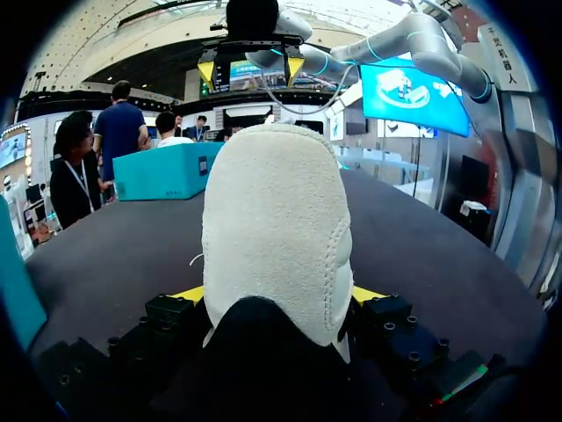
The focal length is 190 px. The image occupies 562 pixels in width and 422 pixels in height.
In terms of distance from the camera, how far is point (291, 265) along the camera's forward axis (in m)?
0.061

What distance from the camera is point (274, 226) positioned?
62mm

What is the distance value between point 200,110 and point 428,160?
7.770 meters

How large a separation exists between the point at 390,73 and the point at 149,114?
7.975m

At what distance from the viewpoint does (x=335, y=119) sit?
5.826 metres

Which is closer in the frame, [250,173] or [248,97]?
[250,173]

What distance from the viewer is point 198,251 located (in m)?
0.212

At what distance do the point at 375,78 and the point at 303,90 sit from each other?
249.87 inches

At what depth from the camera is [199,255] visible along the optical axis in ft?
0.674

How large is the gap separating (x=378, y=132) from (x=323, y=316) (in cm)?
514.5

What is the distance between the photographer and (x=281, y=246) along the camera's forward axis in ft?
0.202

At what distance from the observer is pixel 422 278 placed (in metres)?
0.154

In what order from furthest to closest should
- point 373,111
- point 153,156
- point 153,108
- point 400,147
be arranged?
point 153,108 > point 400,147 > point 373,111 > point 153,156

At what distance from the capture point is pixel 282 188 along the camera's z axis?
6.3 centimetres

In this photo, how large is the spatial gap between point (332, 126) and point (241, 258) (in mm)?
7038

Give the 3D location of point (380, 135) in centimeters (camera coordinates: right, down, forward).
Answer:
(257.7, -202.0, 391.4)

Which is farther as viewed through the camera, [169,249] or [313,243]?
[169,249]

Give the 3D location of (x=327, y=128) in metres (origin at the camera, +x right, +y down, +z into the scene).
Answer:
(1.760, -3.127, 6.059)

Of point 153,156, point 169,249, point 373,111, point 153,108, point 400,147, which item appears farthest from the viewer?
point 153,108

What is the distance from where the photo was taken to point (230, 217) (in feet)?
0.216

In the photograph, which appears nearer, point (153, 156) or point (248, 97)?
point (153, 156)

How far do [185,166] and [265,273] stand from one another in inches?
16.81

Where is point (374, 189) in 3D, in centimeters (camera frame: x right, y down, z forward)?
(31.0, -8.4, 54.6)
